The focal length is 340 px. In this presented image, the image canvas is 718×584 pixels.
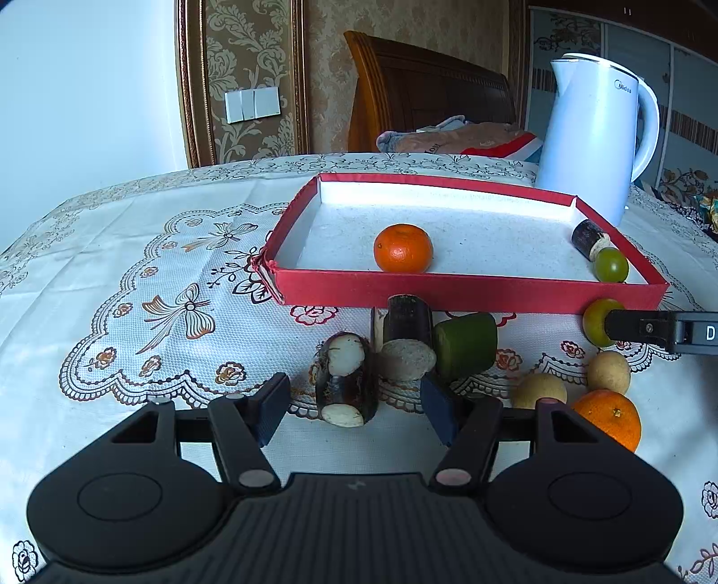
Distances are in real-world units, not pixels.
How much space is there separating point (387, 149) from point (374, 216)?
86.5 cm

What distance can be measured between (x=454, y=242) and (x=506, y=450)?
20.1cm

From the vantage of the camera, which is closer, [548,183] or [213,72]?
[548,183]

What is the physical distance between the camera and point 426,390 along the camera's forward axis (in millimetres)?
120

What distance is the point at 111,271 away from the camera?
0.260 m

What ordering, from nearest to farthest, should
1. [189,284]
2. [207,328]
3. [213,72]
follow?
[207,328]
[189,284]
[213,72]

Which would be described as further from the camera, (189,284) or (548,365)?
(189,284)

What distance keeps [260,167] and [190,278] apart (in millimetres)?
339

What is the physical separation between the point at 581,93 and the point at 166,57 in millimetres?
855

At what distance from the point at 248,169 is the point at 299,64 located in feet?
1.937

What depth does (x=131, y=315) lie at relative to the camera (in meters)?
0.211

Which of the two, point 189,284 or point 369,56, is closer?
point 189,284

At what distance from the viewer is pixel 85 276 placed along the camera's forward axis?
0.835 feet

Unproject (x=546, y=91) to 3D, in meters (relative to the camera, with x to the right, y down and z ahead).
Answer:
(1.964, -2.136, 2.566)

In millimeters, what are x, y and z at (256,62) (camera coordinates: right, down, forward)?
(-274, -654, 736)

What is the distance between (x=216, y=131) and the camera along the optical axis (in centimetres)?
75.2

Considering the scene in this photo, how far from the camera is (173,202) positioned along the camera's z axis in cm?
39.8

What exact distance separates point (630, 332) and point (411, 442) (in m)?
0.139

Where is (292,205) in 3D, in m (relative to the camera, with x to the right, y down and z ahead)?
(-0.054, -0.079, 0.277)

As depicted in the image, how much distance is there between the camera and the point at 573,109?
1.044ft

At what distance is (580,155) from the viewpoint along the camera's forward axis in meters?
0.338

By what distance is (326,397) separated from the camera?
12.7 centimetres

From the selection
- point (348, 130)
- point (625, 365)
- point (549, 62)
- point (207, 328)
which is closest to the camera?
point (625, 365)
